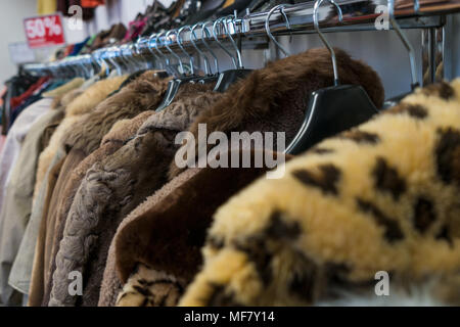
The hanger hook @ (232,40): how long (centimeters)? 13.8 centimeters
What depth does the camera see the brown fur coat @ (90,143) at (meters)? 1.954 meters
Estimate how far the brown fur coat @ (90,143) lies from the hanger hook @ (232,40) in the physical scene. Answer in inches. 19.0 inches
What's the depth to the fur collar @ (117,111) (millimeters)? 2001 millimeters
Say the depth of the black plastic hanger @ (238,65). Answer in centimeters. 184.9 centimeters
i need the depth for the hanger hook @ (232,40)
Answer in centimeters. 182.4 centimeters
